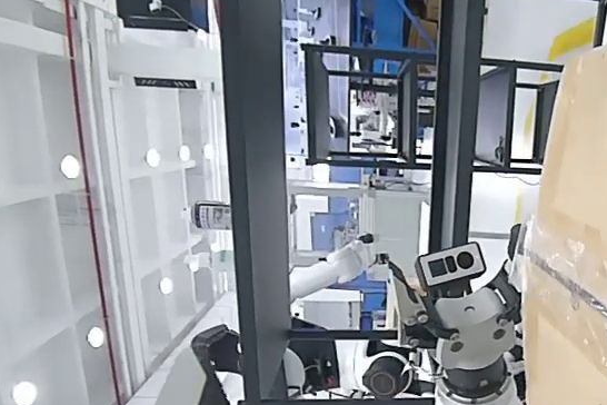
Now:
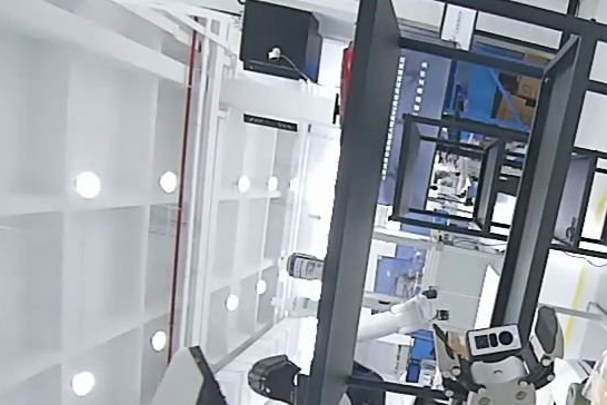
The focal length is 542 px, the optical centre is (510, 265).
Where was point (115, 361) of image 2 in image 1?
[53, 365]
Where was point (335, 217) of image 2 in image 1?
[233, 159]
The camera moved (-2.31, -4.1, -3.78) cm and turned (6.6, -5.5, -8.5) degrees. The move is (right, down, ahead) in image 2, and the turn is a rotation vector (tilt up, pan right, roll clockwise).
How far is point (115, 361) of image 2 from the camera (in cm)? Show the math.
Same point in image 1: (53, 365)
Lens distortion: too large to triangulate
Estimated depth ~ 472.2 cm
